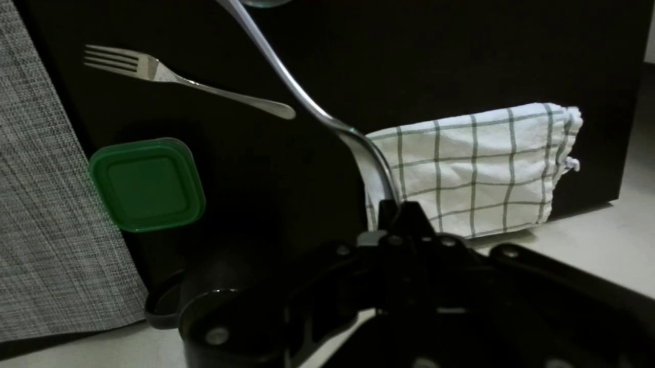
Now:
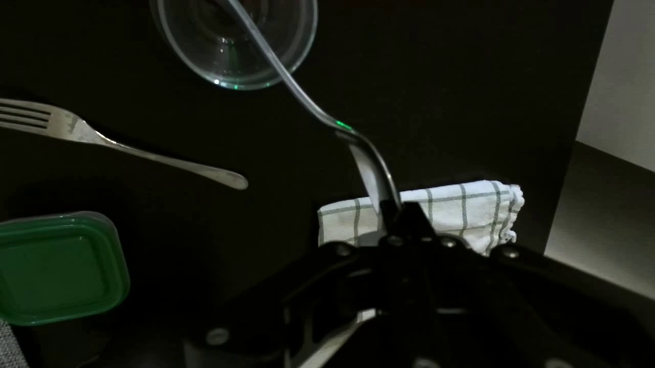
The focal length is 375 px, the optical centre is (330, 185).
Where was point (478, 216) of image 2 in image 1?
[529, 139]
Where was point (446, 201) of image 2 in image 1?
[492, 125]
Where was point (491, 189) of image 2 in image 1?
[542, 110]
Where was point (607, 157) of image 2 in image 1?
out of view
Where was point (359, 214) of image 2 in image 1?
[402, 141]
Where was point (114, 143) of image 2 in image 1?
[185, 80]
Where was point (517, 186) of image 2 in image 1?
[574, 107]
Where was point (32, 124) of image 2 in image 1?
[126, 68]
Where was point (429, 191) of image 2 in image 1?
[473, 116]
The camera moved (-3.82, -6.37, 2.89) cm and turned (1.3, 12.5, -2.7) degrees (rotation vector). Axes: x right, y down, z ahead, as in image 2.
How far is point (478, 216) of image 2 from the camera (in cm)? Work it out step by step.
In image 1: (529, 139)
Lens distortion: small
Without the rotation = (529, 139) rotated by (-1.3, -12.5, 2.7) degrees = (435, 158)
Shift in y = 158 − 216 = -58 px
Pixels from centre = 158 − 185 = -27 px
Depth = (focal length × move down − pixels from centre × move ahead) ÷ shift = (375 × (-6.37) − (-27) × 2.89) ÷ (-58) = (-2388.75 − (-78.03)) ÷ (-58) = -2310.72 ÷ (-58) = 39.8 cm
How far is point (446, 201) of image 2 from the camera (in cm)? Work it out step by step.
In image 1: (492, 125)
Lens distortion: small
Without the rotation = (492, 125) rotated by (-1.3, -12.5, 2.7) degrees = (404, 143)
Shift in y = 143 − 201 = -58 px
Pixels from centre = 143 − 185 = -42 px
Depth = (focal length × move down − pixels from centre × move ahead) ÷ shift = (375 × (-6.37) − (-42) × 2.89) ÷ (-58) = (-2388.75 − (-121.38)) ÷ (-58) = -2267.37 ÷ (-58) = 39.1 cm
